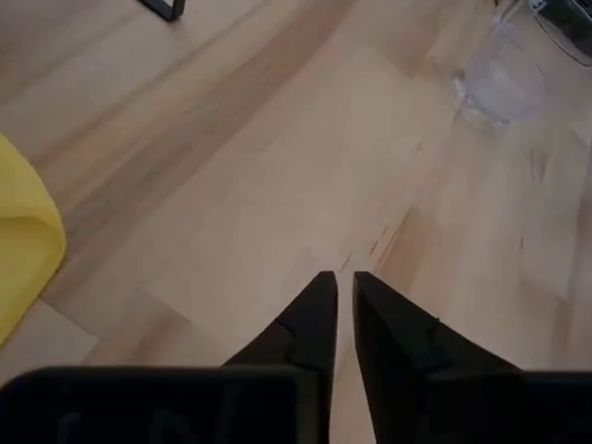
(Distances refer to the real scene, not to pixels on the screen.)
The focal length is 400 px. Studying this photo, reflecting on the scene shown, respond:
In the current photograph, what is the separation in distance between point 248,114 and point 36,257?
0.129 metres

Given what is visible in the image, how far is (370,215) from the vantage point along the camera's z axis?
235mm

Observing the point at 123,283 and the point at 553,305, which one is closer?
the point at 123,283

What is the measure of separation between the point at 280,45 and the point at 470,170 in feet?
0.529

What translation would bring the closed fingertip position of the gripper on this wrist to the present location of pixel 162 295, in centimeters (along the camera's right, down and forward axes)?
(-7.2, 1.1, 6.5)

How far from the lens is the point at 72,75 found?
0.199 m

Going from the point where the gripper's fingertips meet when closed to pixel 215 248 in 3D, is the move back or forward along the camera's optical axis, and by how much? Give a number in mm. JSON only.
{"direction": "forward", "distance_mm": 82}

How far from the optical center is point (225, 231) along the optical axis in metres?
0.196

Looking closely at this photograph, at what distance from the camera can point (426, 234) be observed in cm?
24.6

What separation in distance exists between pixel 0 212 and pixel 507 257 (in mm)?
280

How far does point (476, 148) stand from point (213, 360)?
0.248 metres

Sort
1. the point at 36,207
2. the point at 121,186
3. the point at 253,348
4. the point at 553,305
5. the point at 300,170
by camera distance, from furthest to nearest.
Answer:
1. the point at 553,305
2. the point at 300,170
3. the point at 121,186
4. the point at 36,207
5. the point at 253,348

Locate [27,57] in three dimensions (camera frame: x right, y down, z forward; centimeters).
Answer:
(-12.7, -7.8, 19.4)

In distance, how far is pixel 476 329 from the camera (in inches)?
9.09

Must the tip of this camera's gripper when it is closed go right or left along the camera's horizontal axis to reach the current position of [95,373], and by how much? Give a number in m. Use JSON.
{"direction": "left", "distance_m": 0.034}

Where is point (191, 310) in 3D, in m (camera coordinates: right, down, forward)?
(-0.045, 0.038, 0.175)

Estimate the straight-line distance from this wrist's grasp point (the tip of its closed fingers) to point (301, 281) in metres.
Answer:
0.093

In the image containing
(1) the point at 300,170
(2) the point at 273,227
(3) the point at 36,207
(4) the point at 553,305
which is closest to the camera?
(3) the point at 36,207

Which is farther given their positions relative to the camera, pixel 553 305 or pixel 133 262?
pixel 553 305

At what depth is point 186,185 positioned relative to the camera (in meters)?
0.198

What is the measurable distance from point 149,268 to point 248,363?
0.420 ft

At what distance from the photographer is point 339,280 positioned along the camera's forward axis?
0.210 m

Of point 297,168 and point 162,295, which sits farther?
point 297,168

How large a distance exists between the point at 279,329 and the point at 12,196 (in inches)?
5.36

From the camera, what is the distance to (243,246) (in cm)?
19.7

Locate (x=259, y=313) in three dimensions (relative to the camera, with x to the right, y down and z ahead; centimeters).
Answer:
(-1.7, 4.3, 18.6)

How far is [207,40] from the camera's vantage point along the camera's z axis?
0.243 meters
